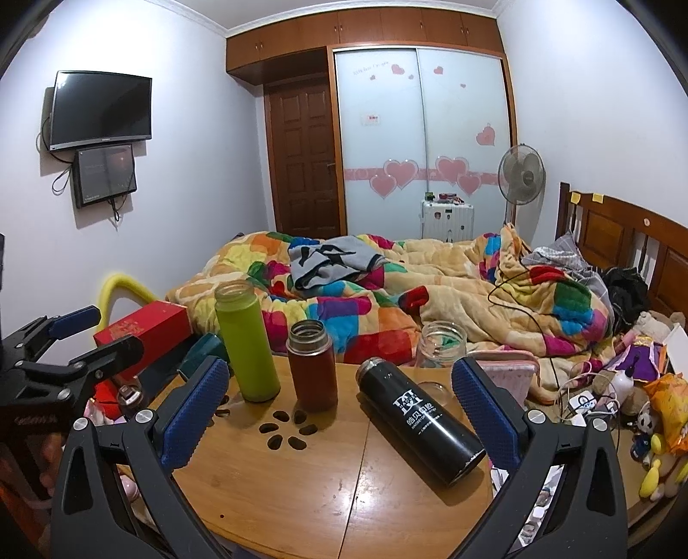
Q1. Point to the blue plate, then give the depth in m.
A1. There isn't a blue plate in this view.

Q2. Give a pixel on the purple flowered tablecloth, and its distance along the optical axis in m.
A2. I don't see a purple flowered tablecloth.

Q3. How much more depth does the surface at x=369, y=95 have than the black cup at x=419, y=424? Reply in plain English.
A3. Estimated 1.54 m.

